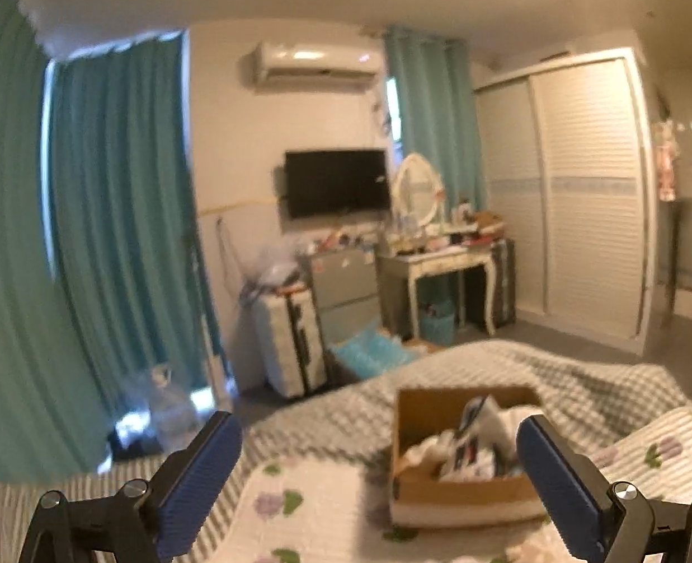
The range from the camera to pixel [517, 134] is 2.3 metres.
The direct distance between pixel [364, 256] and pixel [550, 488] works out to 1.9 metres.
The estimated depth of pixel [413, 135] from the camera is 2.4 metres.
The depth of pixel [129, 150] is 1.6 metres.
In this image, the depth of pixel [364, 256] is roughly 2.0 metres.
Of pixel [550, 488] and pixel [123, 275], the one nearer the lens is pixel [550, 488].
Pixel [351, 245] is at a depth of 2.0 metres.
